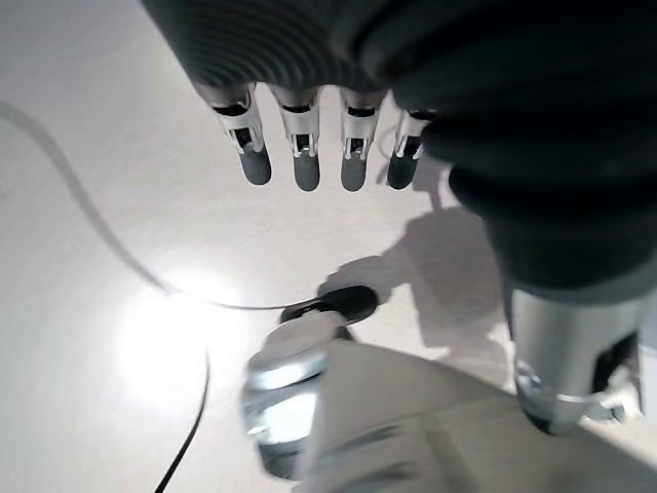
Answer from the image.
Q: Tell me: the spot at pixel (x=653, y=434) or the spot at pixel (x=129, y=262), which is nearer the camera? Reply in plain English.
A: I'd say the spot at pixel (x=129, y=262).
Q: Please tell me the depth of the spot at pixel (x=172, y=67) as seen from the camera. Reply in plain English.
A: Approximately 66.1 cm.
Q: how far apart the spot at pixel (x=505, y=357) and the spot at pixel (x=295, y=302)
Reply in plain English.
A: Approximately 47.9 cm.
Q: depth of the spot at pixel (x=295, y=302)
Reply in plain English.
A: Close to 65.3 cm.
Q: Between the spot at pixel (x=362, y=307) and the spot at pixel (x=653, y=434), how far is it? Reply in plain English.
A: Roughly 74.2 cm in a straight line.
Q: Estimate the camera's range to the spot at pixel (x=505, y=357). Reply in plain English.
A: It's roughly 70.2 cm from the lens.
